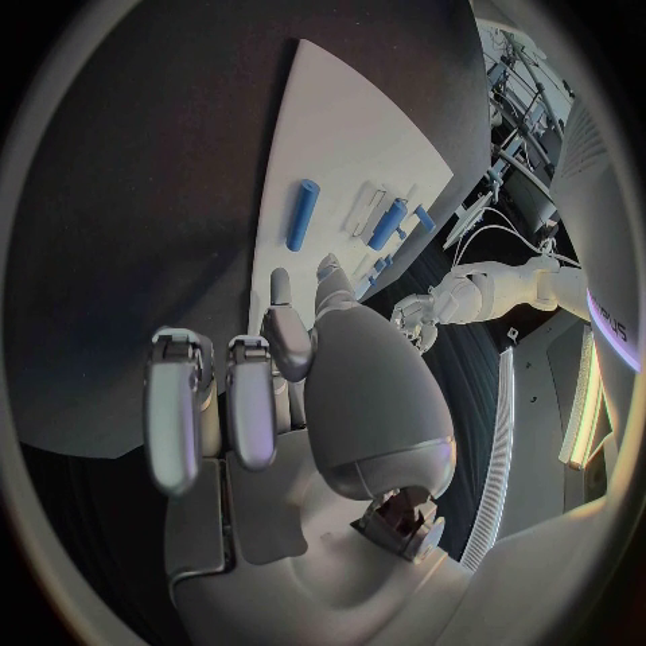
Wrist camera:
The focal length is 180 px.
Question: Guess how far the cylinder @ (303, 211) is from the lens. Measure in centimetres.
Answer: 12.4 cm.

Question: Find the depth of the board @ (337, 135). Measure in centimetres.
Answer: 10.4 cm.

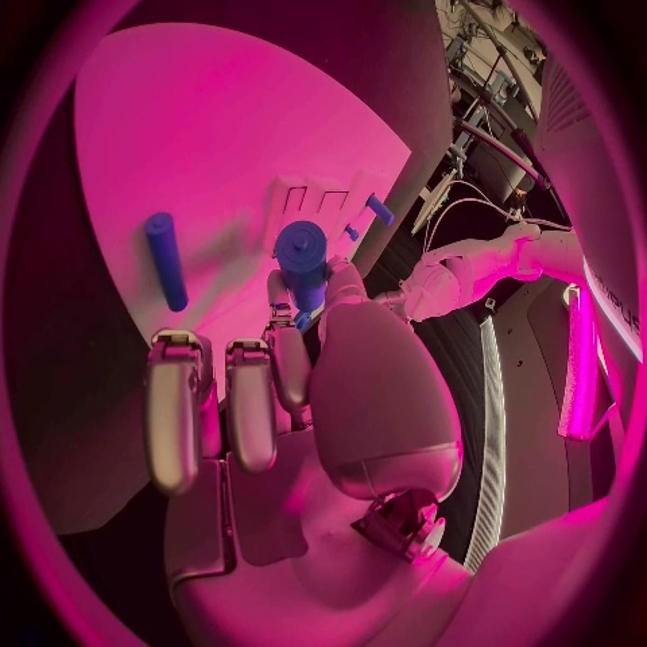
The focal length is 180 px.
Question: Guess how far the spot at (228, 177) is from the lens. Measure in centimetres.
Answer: 8.6 cm.

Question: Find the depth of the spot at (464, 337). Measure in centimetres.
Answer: 165.0 cm.

